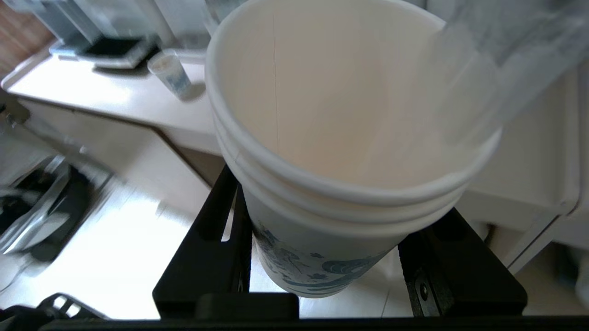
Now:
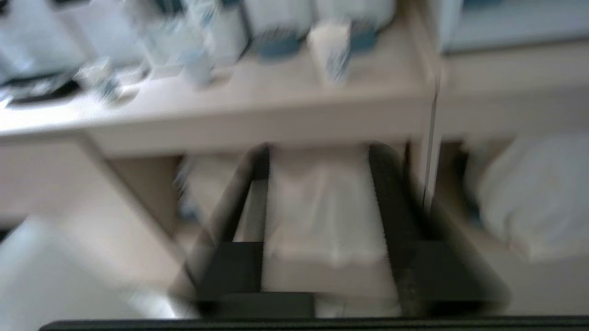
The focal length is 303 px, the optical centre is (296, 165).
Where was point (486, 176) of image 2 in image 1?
out of view
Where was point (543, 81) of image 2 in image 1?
out of view
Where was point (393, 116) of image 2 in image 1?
[492, 210]
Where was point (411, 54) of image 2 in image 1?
[544, 120]
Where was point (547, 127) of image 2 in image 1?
out of view
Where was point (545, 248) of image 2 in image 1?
out of view
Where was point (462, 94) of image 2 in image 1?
out of view
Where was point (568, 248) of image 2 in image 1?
out of view
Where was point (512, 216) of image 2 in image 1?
out of view
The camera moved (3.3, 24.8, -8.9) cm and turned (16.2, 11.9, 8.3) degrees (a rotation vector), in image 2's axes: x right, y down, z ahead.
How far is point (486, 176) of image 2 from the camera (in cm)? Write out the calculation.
In image 1: out of view, so can't triangulate
Estimated depth ≈ 72.6 cm
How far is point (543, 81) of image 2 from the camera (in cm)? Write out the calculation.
In image 1: out of view, so can't triangulate
Estimated depth ≈ 46.1 cm
